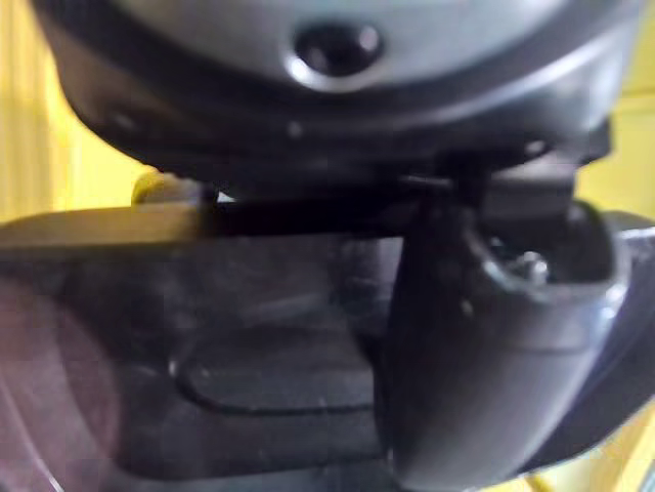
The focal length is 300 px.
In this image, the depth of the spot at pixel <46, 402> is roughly 76 millimetres.
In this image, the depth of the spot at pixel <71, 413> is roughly 79 millimetres.
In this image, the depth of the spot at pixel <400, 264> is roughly 63 millimetres.
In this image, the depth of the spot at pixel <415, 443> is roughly 78 millimetres.
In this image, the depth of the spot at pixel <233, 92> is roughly 39 millimetres.
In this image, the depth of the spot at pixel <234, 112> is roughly 41 millimetres.
